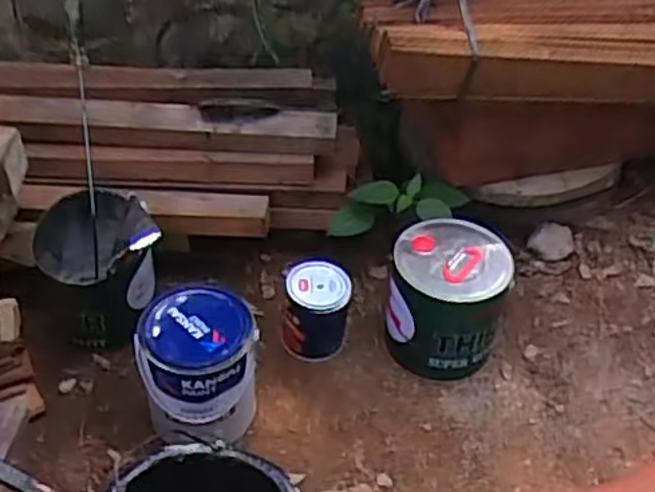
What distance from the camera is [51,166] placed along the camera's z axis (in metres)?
1.374

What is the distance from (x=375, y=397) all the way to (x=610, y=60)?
2.234 ft

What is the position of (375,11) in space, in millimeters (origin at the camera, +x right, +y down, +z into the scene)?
(83, -402, 1321)

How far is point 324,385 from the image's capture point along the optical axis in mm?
1272

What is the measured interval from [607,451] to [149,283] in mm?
763

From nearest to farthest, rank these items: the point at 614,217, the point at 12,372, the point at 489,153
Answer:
the point at 12,372
the point at 489,153
the point at 614,217

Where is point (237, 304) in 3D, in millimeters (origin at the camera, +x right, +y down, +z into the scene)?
(-131, 86, 1127)

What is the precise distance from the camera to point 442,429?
122.3 centimetres

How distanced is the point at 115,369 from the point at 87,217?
275 mm

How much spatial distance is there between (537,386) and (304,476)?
42.5 centimetres

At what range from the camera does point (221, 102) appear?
137.8 cm

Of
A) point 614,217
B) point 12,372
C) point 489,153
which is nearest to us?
point 12,372

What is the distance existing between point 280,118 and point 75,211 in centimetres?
39.0

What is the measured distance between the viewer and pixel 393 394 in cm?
125.9

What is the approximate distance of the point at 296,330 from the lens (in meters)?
1.264

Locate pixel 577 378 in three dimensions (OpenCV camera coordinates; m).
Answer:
(0.424, 0.225, 1.320)

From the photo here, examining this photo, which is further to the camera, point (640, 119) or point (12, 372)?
point (640, 119)

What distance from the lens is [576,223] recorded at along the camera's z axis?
1546 mm

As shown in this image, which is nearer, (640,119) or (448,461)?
(448,461)

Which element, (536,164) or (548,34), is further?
(536,164)

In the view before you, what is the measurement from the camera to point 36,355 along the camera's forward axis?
1.259m

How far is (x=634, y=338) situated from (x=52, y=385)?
39.55 inches

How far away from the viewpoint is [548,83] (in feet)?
4.241
